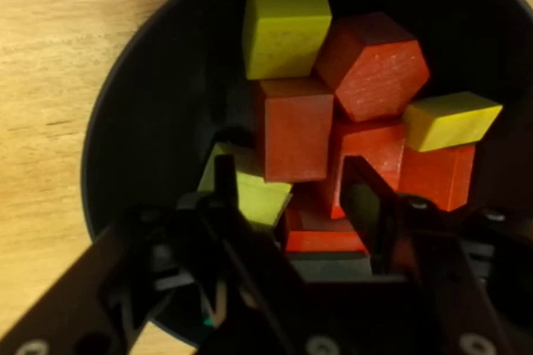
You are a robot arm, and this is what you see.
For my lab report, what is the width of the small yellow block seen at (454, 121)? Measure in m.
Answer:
0.021 meters
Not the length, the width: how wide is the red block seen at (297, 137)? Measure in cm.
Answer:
2.8 centimeters
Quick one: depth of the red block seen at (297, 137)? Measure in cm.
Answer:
16.9 centimeters
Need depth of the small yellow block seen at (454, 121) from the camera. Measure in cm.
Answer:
16.6 centimeters
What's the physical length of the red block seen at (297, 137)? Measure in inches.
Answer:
1.7 inches
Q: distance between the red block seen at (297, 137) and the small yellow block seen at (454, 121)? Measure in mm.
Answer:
60 millimeters
